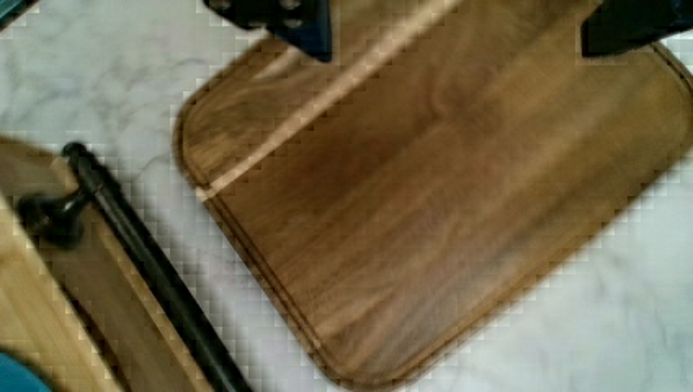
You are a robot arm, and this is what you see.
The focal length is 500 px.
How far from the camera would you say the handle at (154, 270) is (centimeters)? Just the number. 35.7
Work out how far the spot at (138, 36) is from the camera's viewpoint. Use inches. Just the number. 19.6
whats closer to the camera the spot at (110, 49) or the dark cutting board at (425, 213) dark cutting board at (425, 213)
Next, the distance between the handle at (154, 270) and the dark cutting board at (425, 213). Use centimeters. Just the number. 21.4
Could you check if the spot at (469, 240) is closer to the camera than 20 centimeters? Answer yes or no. No
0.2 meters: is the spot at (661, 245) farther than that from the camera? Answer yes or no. Yes
